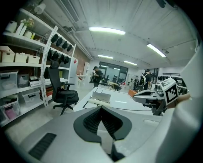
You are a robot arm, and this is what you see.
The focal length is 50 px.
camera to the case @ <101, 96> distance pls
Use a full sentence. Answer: The case @ <101, 96> appears at a camera distance of 40.4 cm.
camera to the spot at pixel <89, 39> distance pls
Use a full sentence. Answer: The spot at pixel <89, 39> appears at a camera distance of 217.5 cm.
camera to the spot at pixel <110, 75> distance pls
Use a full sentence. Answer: The spot at pixel <110, 75> appears at a camera distance of 484.9 cm.
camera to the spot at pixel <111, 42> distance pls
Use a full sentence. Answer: The spot at pixel <111, 42> appears at a camera distance of 213.9 cm.
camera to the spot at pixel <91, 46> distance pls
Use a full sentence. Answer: The spot at pixel <91, 46> appears at a camera distance of 298.7 cm.
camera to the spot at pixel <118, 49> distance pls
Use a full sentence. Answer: The spot at pixel <118, 49> appears at a camera distance of 264.7 cm.
